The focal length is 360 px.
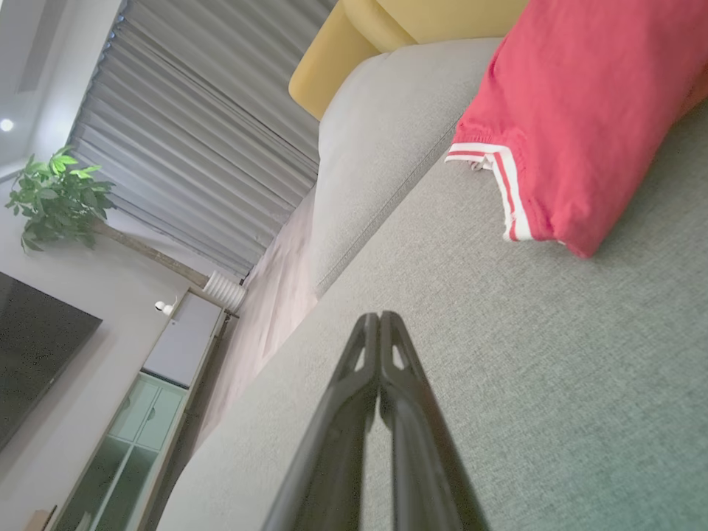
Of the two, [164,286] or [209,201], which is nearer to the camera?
[164,286]

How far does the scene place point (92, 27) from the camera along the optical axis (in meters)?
3.098

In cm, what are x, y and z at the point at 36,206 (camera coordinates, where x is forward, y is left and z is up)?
(285.1, 240.1, 44.7)

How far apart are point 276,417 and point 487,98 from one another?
33.1 centimetres

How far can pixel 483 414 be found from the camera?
16.5 cm

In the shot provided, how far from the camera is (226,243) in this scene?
406.1 cm

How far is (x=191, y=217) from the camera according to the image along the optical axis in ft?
12.834

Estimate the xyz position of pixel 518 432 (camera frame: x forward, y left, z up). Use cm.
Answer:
(14.8, -7.1, -7.2)

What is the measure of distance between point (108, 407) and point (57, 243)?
155.9 centimetres

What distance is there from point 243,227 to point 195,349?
5.501 ft

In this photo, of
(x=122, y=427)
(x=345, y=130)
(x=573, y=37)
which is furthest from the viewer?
(x=122, y=427)

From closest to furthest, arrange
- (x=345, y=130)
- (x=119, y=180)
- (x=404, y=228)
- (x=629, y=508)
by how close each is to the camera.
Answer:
(x=629, y=508), (x=404, y=228), (x=345, y=130), (x=119, y=180)

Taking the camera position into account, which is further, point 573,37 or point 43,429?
point 43,429

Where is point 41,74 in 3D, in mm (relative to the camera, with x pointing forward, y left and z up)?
(3181, 2606, 1598)

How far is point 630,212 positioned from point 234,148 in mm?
3821

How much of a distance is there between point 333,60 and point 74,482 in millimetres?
2842

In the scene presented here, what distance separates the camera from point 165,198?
3.807 m

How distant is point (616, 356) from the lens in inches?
5.24

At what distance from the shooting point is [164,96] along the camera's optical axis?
3379 millimetres

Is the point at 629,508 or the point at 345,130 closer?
the point at 629,508

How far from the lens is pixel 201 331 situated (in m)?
2.818

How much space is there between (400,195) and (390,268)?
0.288m

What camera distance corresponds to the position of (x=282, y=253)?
3117 mm
